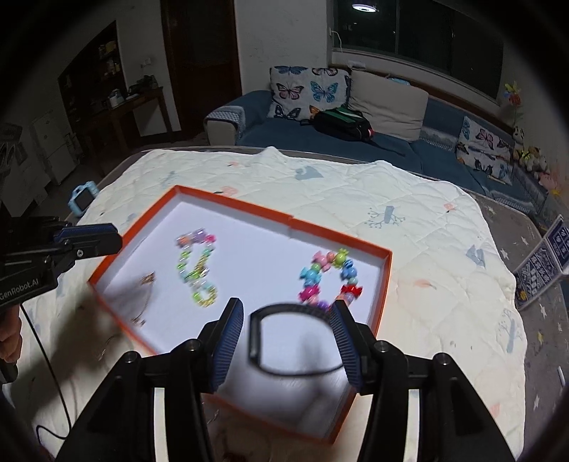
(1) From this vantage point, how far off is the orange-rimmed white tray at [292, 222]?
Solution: About 24.0cm
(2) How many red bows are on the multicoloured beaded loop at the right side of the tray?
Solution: One red bow.
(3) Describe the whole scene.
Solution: A shallow white box with an orange rim sits on a table covered by a pale patterned cloth, with colourful beaded bands and a black loop inside it. Black gripper fingers reach in from the bottom edge, and another black gripper-like device is at the left. Behind the table is a blue sofa with butterfly-print and plain cushions, beneath a dark window.
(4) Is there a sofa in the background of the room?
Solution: Yes, a blue sofa stands behind the table.
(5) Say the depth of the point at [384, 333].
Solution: About 17.8cm
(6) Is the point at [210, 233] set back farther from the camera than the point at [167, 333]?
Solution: Yes
